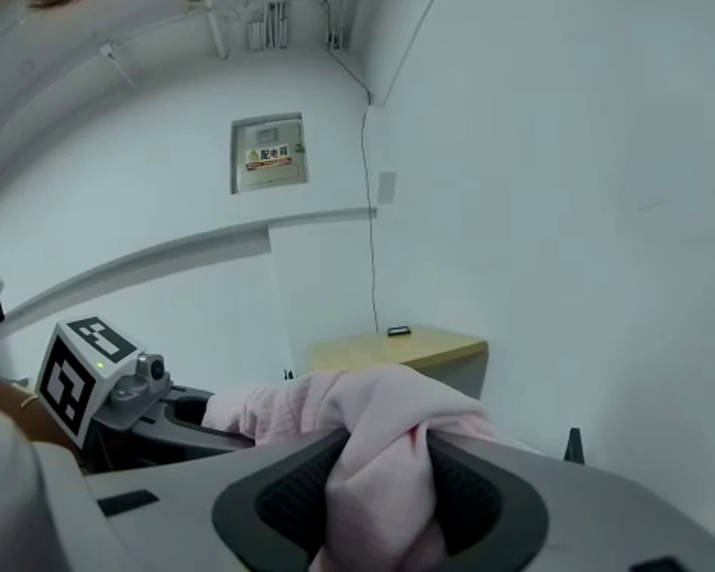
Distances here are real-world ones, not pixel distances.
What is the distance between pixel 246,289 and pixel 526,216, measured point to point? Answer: 139.6 cm
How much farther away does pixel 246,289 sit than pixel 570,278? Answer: 93.3 cm
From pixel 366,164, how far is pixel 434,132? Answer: 59.1 cm
